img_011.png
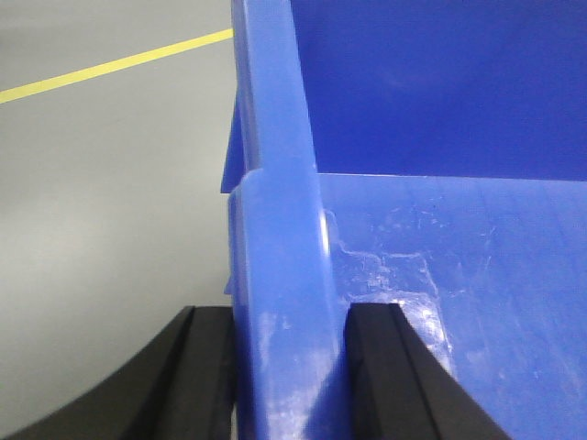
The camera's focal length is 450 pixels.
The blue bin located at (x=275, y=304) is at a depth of 4 inches.
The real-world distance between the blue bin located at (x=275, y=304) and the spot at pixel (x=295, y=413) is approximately 1 inch.
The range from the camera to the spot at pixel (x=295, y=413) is 3 inches.
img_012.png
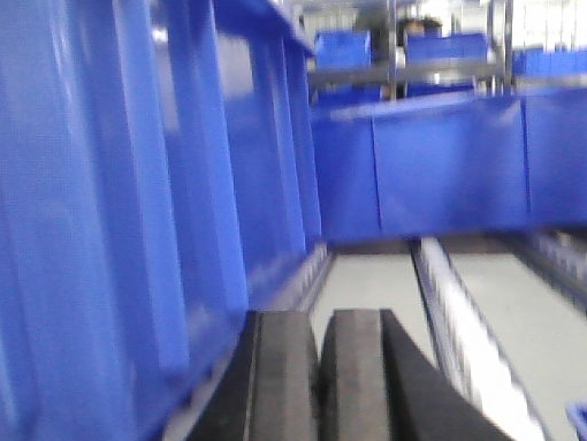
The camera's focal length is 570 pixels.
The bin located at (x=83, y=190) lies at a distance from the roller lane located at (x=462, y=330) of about 12 inches.
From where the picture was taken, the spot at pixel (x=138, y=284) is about 8 inches away.
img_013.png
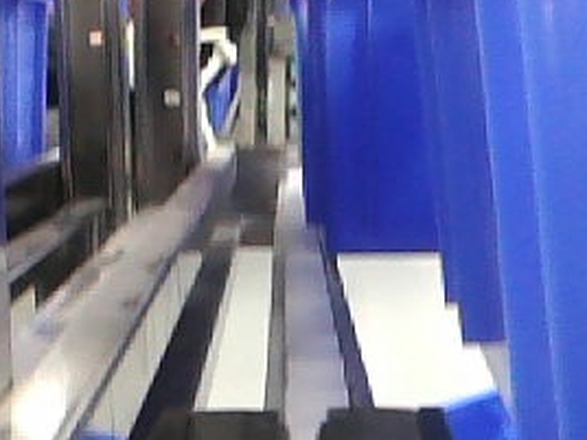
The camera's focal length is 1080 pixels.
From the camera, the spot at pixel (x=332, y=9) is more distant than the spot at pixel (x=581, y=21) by 17 inches.
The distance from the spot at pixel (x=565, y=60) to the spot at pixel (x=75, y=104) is 28 inches.
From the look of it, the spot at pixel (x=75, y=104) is 34 inches from the camera.
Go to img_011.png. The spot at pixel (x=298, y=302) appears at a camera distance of 4 inches.
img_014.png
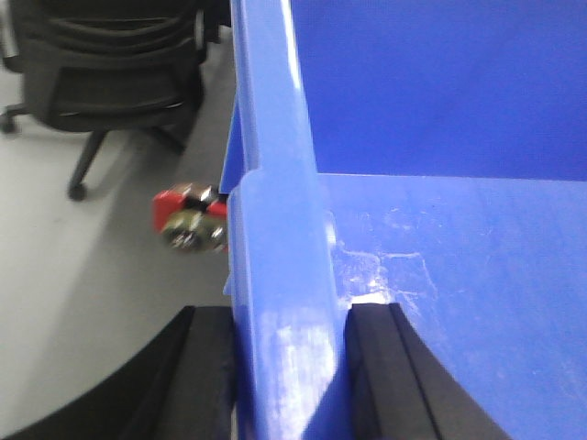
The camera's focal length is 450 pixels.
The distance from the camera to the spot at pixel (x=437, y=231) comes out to 13 inches.
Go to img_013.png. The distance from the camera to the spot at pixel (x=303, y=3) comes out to 25 inches.
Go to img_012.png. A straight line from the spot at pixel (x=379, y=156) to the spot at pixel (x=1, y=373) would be 23 inches long.
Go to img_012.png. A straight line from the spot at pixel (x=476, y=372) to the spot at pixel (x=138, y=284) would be 8 inches long.
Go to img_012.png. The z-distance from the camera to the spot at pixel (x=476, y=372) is 13 inches.
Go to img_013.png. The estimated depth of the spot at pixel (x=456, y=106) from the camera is 14 inches.
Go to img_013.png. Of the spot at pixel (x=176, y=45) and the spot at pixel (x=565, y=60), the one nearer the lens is the spot at pixel (x=565, y=60).
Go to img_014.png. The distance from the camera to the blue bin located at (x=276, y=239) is 4 inches.
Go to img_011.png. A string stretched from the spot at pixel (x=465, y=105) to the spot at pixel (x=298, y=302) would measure 9 inches.
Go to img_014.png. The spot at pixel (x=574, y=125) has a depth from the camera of 12 inches.
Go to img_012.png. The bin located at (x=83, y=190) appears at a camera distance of 7 inches.
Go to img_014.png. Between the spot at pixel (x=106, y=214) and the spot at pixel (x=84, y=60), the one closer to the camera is the spot at pixel (x=84, y=60).
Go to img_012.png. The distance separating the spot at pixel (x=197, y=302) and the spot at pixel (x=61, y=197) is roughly 4 inches.
